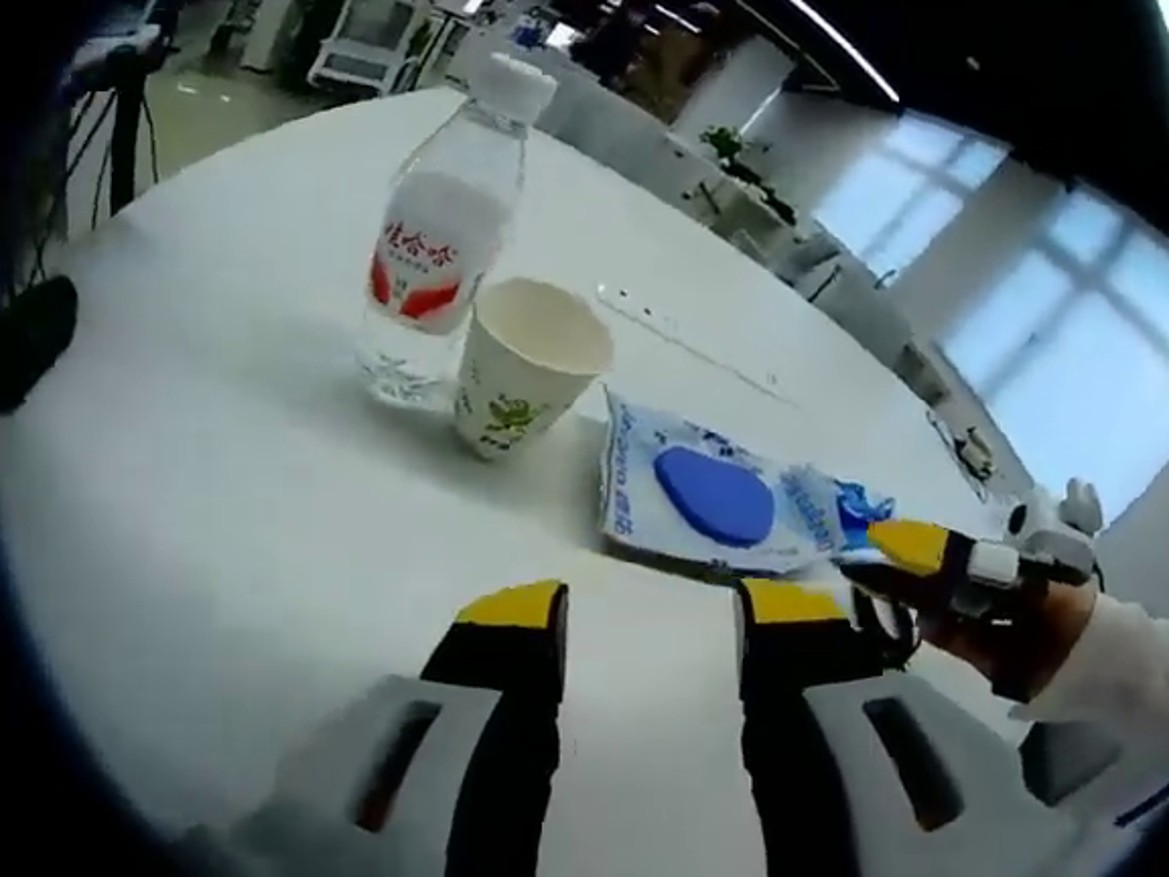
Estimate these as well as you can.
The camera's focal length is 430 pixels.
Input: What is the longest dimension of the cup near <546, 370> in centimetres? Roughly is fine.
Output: 9
